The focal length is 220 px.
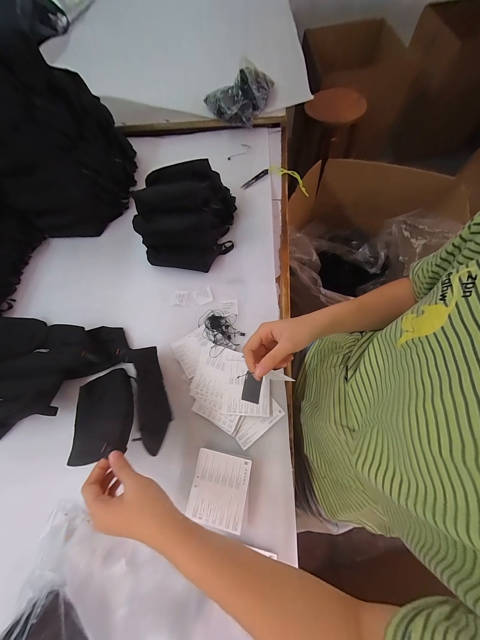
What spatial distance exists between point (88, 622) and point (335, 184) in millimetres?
1369

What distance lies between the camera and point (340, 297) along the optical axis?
2.223 feet

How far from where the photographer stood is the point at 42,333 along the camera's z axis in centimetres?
46.6

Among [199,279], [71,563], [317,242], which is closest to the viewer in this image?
[71,563]

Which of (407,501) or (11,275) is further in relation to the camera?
(11,275)

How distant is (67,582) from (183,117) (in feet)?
3.679

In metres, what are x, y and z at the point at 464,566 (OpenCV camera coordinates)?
(0.181, 0.199, 0.179)

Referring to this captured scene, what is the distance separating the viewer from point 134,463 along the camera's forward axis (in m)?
0.386

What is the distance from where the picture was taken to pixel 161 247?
21.33 inches

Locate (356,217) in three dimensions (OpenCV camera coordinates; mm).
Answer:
(612, -540, 1165)

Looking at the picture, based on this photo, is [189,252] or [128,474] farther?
[189,252]

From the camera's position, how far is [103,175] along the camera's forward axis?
60.0 cm

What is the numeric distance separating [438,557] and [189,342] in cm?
44.3

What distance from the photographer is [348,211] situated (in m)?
1.129

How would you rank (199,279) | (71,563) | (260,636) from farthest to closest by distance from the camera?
(199,279)
(71,563)
(260,636)

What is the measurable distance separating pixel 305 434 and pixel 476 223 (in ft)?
1.277

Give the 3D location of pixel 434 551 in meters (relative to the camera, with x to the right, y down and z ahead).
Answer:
(0.183, 0.218, 0.208)

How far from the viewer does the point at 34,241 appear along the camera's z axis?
62.4cm

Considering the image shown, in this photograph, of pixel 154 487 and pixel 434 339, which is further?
pixel 154 487

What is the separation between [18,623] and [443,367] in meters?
0.628

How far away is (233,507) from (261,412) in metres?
0.147

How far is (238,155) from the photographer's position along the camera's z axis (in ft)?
2.362

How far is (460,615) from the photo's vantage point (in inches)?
6.69
